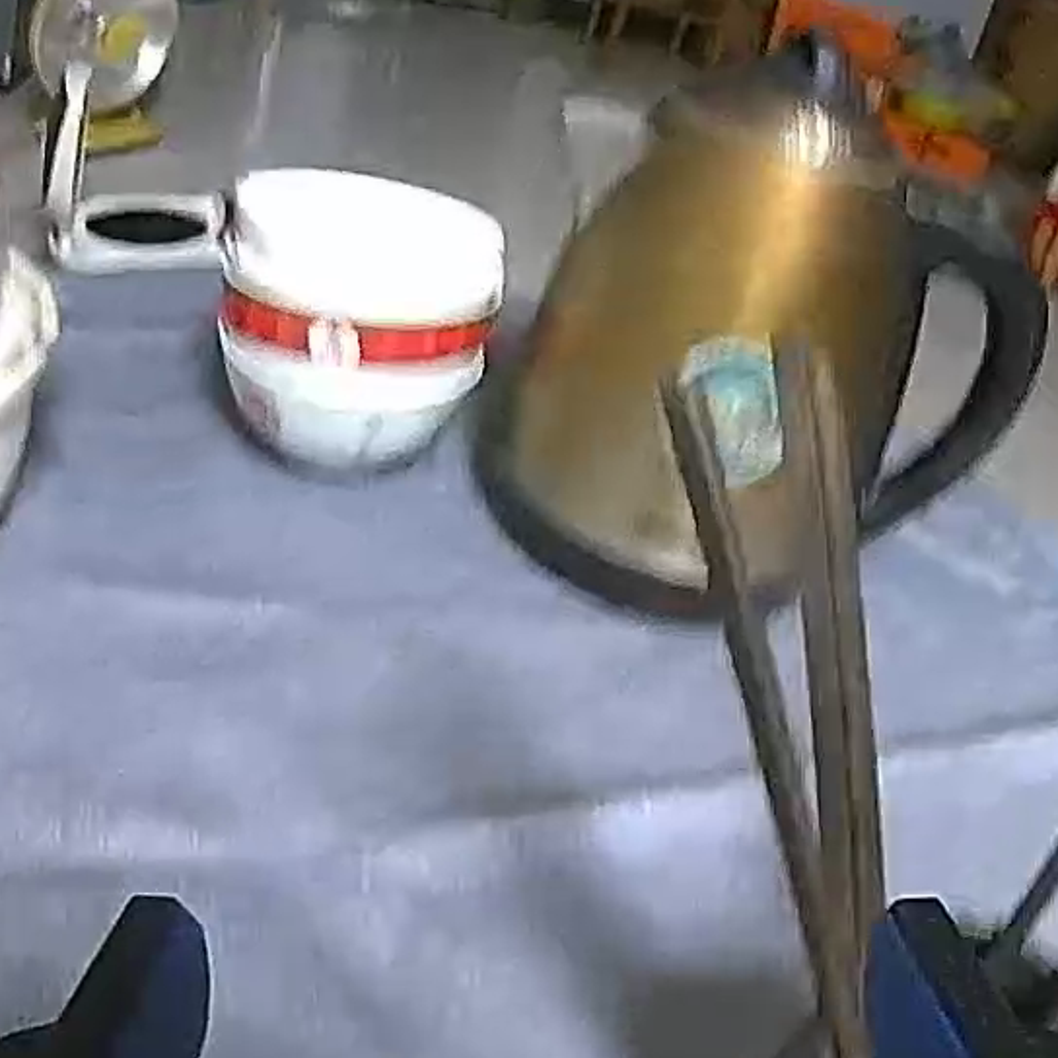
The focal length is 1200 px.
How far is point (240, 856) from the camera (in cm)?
35.1
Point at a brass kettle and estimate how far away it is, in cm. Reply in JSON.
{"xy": [761, 226], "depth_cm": 40.5}
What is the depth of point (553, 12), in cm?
420.5
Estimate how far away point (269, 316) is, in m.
0.446
